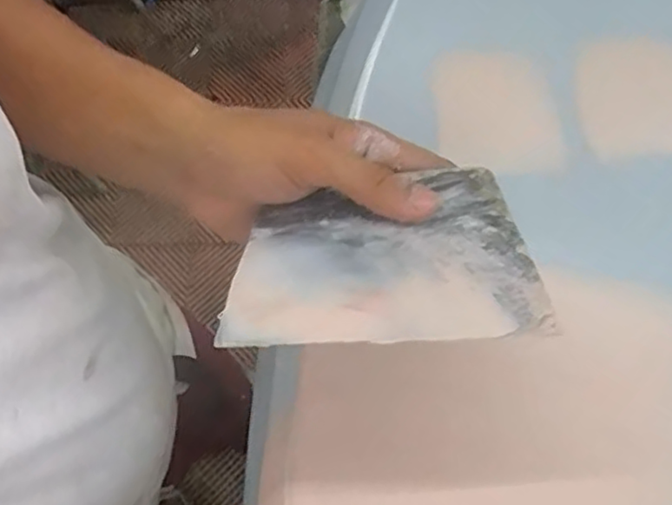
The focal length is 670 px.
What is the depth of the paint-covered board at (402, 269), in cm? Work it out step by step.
Endpoints: (217, 326), (553, 315)
Physical size ≈ 15.7 cm
Apparent size = √((553 − 217)² + (326 − 315)²) = 336 px
Distance = focal length × physical size ÷ apparent size = 670 × 15.7 ÷ 336 = 31.3 cm
